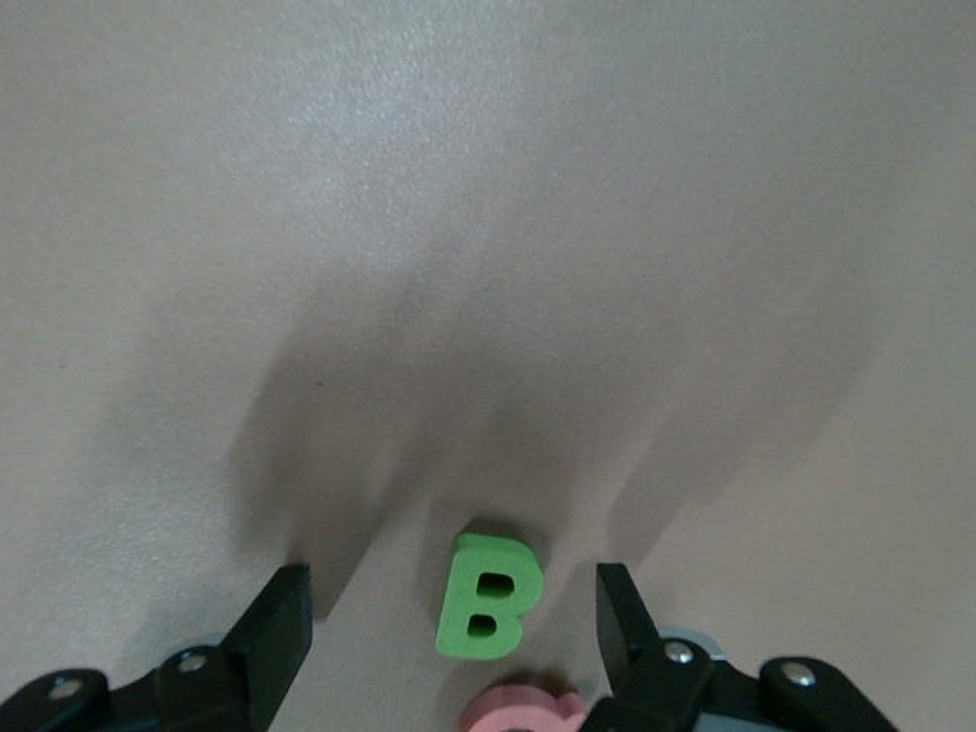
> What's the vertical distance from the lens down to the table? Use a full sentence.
The camera is 14.3 cm above the table.
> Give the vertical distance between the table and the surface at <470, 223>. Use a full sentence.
Measured up from the table, the surface at <470, 223> is at 0.0 cm.
